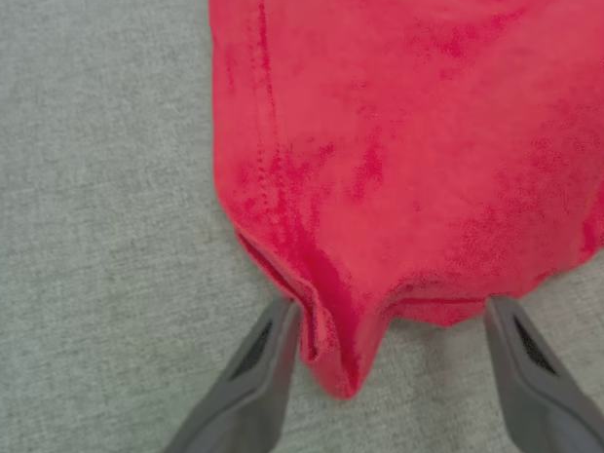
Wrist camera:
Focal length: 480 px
Input: Has the garment at (x=460, y=97) got more than 0.08 m of space between it and the camera?
[1] No
[2] Yes
Output: 2
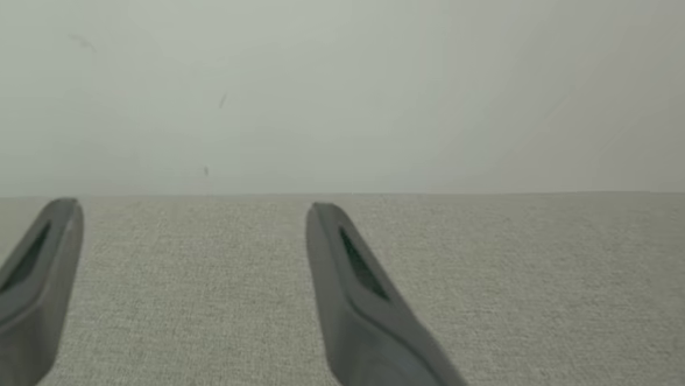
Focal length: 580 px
Input: Has the point at (x=508, y=1) got more than 0.3 m of space between it and the camera?
[1] Yes
[2] No
Output: 1
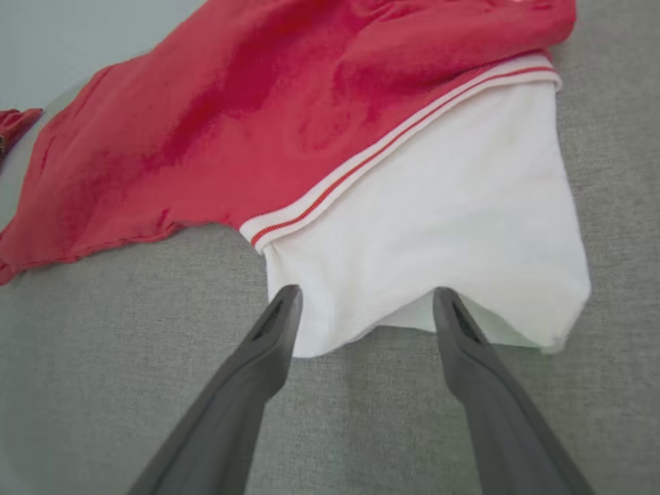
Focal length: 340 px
Input: Has the point at (x=510, y=213) got more than 0.3 m of space between it and the camera?
[1] No
[2] Yes
Output: 1
